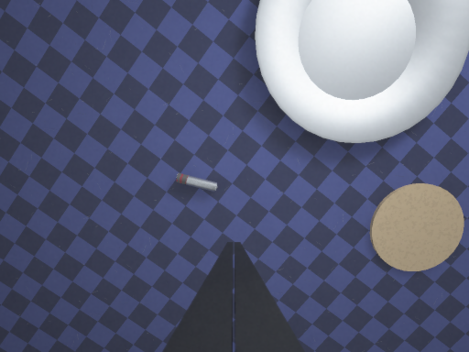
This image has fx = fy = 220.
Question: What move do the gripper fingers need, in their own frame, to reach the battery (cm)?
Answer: Left by 4.1 cm; up by 3.1 cm; forward by 9.1 cm

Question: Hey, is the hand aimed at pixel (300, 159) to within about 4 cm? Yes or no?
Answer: No

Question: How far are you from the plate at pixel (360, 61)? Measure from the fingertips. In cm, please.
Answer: 22.5 cm

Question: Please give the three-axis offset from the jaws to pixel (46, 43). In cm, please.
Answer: Left by 19.5 cm; up by 17.5 cm; forward by 10.2 cm

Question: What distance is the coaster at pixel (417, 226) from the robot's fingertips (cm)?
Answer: 23.1 cm

